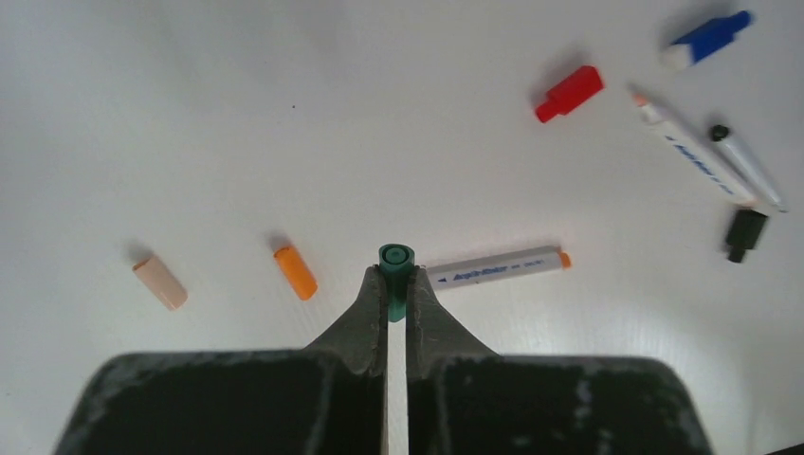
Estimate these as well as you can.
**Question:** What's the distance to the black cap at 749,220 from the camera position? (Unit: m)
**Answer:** 0.251 m or so.

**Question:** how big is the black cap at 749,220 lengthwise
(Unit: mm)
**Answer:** Best guess, 35 mm.

